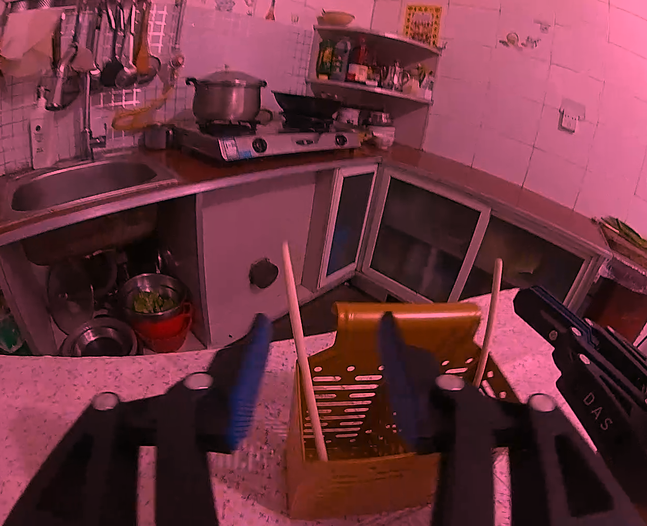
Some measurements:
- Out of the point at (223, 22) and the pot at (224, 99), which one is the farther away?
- Seen from the camera, of the point at (223, 22) and the pot at (224, 99) the further one is the point at (223, 22).
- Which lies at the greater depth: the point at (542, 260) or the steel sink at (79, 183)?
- Between the point at (542, 260) and the steel sink at (79, 183), the object deeper in the scene is the point at (542, 260).
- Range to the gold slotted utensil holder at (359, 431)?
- In camera coordinates, the gold slotted utensil holder at (359, 431) has a depth of 10.2 inches.
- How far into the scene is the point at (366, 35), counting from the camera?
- The point at (366, 35) sits 55.2 inches from the camera.
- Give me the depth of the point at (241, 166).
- The z-distance from the camera to the point at (241, 166) is 36.4 inches.
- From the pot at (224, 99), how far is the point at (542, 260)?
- The distance from the pot at (224, 99) to the point at (542, 260) is 53.7 inches.
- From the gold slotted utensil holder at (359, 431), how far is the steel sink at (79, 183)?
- In the real scene, the gold slotted utensil holder at (359, 431) and the steel sink at (79, 183) are separated by 37.1 inches, point to point.
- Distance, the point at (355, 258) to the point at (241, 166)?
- In the real scene, the point at (355, 258) and the point at (241, 166) are separated by 35.2 inches, point to point.
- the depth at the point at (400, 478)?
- The point at (400, 478) appears at a camera distance of 6.4 inches.
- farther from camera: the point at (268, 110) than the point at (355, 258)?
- No.
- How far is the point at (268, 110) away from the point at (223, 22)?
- The distance of the point at (268, 110) from the point at (223, 22) is about 19.7 inches.
